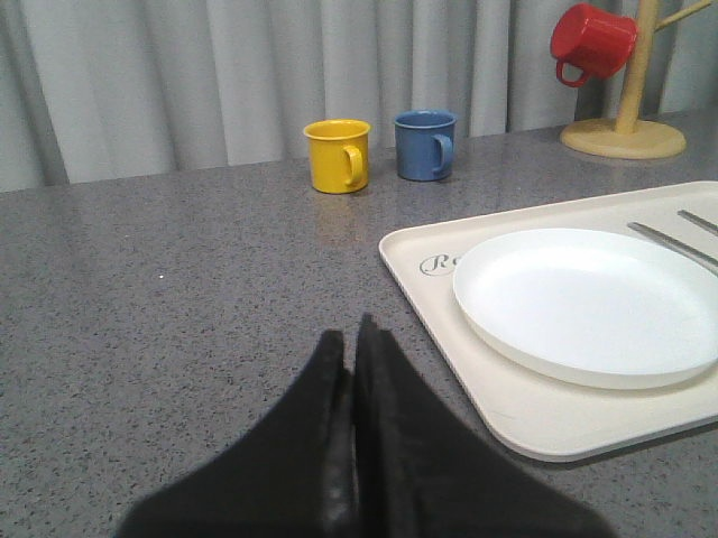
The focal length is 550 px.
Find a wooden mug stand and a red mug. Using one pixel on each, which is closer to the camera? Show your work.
Wooden mug stand: pixel (626, 137), depth ~ 72.8 cm
Red mug: pixel (595, 39), depth ~ 63.8 cm
Compare the depths: 63.8 < 72.8
Closer: red mug
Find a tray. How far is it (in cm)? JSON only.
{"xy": [550, 419], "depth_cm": 31.1}
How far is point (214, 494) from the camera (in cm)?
6.1
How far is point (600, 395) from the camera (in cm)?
32.6
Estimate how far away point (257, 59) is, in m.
0.692
